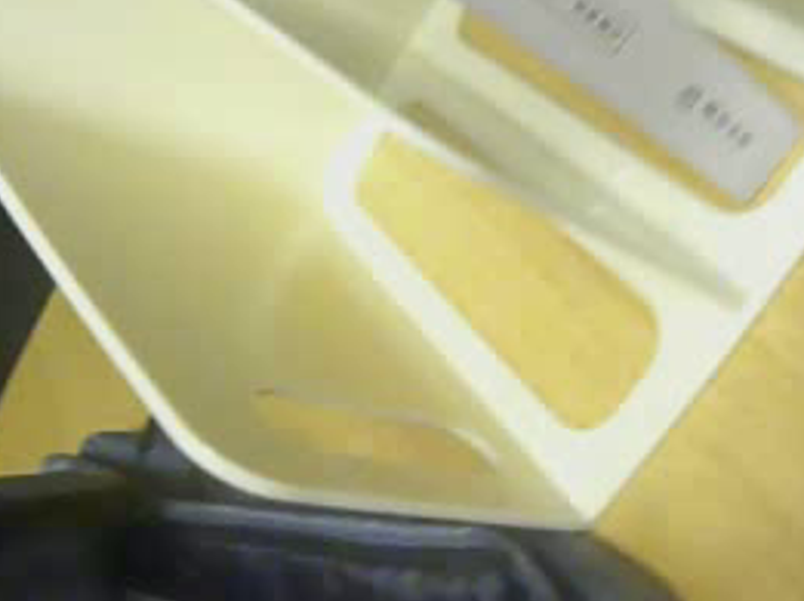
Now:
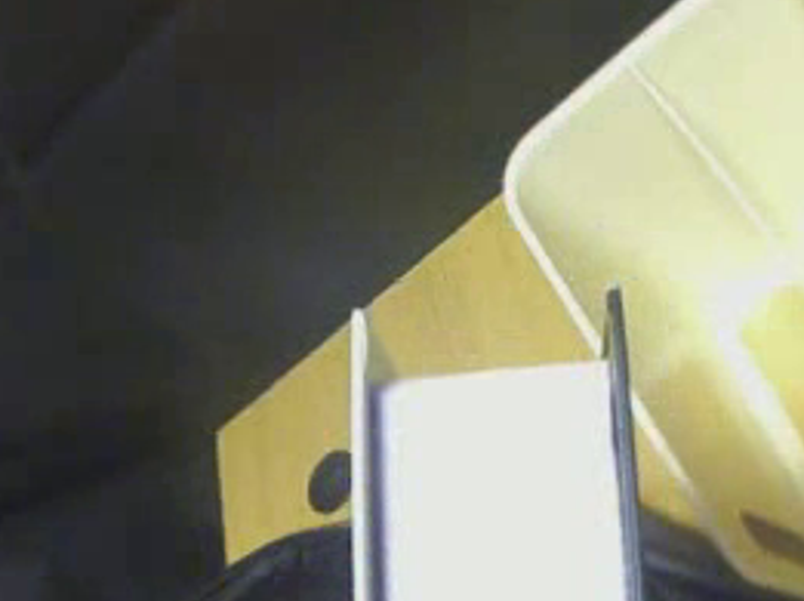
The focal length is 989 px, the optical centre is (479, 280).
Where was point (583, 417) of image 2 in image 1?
moved
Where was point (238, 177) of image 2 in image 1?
out of view
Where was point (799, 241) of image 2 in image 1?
[378, 58]
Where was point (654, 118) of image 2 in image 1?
out of view
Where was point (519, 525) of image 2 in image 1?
moved
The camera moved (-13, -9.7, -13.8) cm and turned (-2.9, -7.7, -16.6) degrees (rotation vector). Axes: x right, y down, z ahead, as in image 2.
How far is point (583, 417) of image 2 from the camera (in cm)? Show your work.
Same point in image 1: it moved, so can't triangulate
Depth by eye ≈ 11.7 cm
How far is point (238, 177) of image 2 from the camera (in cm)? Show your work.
Same point in image 1: out of view, so can't triangulate
Depth by eye ≈ 64.0 cm
